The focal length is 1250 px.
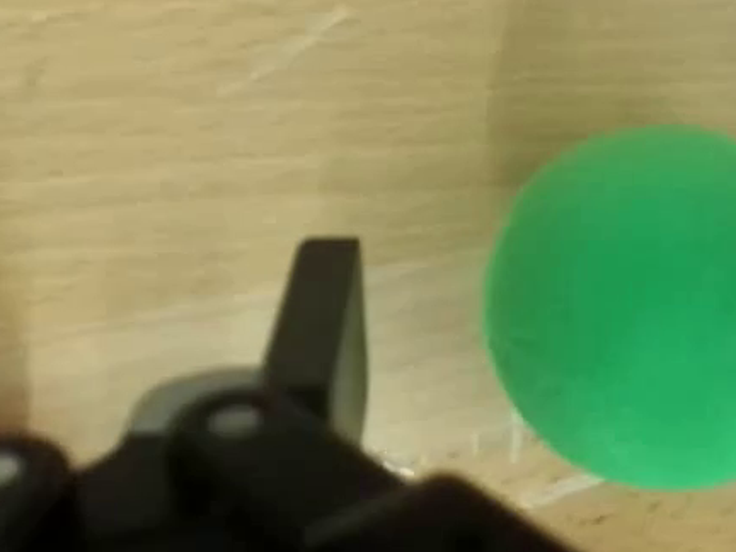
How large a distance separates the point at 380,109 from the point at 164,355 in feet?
0.205

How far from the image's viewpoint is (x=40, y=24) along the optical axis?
0.710ft

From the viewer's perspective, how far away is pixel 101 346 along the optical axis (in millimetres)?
240

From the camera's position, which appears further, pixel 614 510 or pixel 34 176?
pixel 614 510

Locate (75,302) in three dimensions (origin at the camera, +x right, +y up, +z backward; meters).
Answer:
(-0.052, -0.005, -0.236)

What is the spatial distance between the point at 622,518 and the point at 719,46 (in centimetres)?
9.9

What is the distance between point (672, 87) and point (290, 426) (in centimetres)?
13.1

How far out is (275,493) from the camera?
101 millimetres

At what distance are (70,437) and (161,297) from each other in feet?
0.113

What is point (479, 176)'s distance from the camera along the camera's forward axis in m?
0.224

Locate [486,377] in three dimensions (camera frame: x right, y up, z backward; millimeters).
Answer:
(23, -20, -241)

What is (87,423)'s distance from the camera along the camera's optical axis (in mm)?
246

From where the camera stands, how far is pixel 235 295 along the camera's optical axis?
0.235 m

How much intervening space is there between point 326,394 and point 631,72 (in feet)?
0.384

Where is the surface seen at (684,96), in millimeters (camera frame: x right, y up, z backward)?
(56, 32, -217)

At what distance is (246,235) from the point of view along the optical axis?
0.755ft

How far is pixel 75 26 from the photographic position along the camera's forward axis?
216mm

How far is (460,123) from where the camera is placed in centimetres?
22.1
